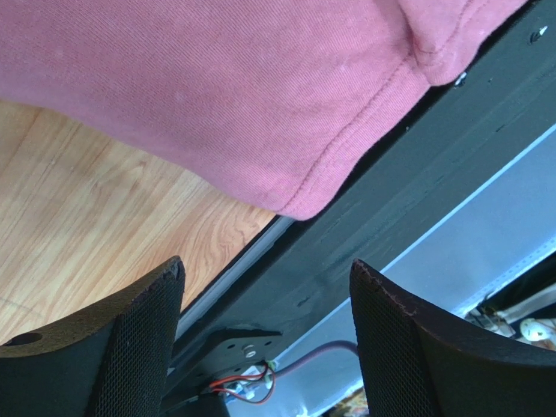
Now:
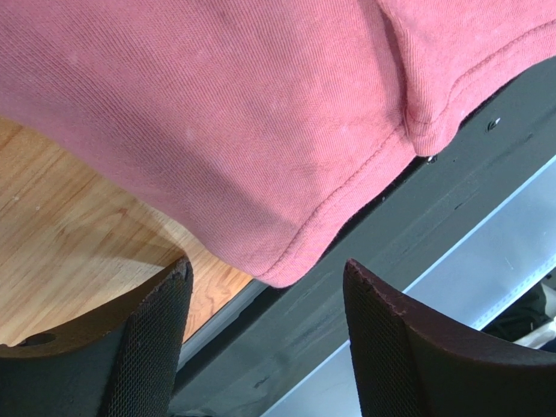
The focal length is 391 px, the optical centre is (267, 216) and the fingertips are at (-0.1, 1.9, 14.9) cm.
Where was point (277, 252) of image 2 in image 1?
[292, 189]
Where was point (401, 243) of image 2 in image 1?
[435, 170]
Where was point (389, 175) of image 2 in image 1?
[403, 107]
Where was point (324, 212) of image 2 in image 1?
[336, 149]
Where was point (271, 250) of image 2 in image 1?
[285, 188]
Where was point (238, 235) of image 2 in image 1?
[247, 177]
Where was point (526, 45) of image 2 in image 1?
out of view
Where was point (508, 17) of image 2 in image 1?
out of view
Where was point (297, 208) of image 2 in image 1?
[306, 148]
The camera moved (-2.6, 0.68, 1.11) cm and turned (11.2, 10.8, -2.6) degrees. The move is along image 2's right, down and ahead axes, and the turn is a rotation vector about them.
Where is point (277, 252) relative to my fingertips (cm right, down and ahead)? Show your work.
Match in image 1: (292, 189)
Lens distortion: small
With the camera's turn undone = (292, 189) rotated by (-11.2, -10.8, 2.6) degrees = (217, 265)
Shift in x = 217 - 277 = -60 px
Pixels from centre = 217 - 267 = -50 px
Depth = (focal length · move right - pixels from centre · move ahead) / shift = (391 · (-2.6) - (-50) · 1.11) / (-60) = (-1016.6 - (-55.5)) / (-60) = -961.1 / (-60) = 16.0 cm
Right of the camera = (x - centre x) · depth / focal length = (277 - 267) · 16.0 / 391 = 0.4 cm
Down from the camera = (y - centre y) · depth / focal length = (252 - 216) · 16.0 / 391 = 1.5 cm
From the fingertips = (right, down, depth) - fingertips = (0.4, 1.5, 16.0) - (-0.1, 1.9, 14.9) = (0.5, -0.4, 1.1) cm
Is that point where the fingertips would close? maybe
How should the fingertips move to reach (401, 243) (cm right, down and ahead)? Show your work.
Match in image 1: (435, 170)
Lens distortion: small
With the camera's turn undone = (435, 170) rotated by (-11.2, -10.8, 2.6) degrees = (353, 253)
Shift in x = 353 - 401 = -48 px
Pixels from centre = 353 - 267 = 86 px
Depth = (focal length · move right - pixels from centre · move ahead) / shift = (391 · (-2.6) - 86 · 1.11) / (-48) = (-1016.6 - 95.46) / (-48) = -1112.06 / (-48) = 23.2 cm
Right of the camera = (x - centre x) · depth / focal length = (401 - 267) · 23.2 / 391 = 8.0 cm
Down from the camera = (y - centre y) · depth / focal length = (243 - 216) · 23.2 / 391 = 1.6 cm
From the fingertips = (right, down, depth) - fingertips = (8.0, 1.6, 23.2) - (-0.1, 1.9, 14.9) = (8.1, -0.3, 8.3) cm
Is that point where the fingertips would close? no
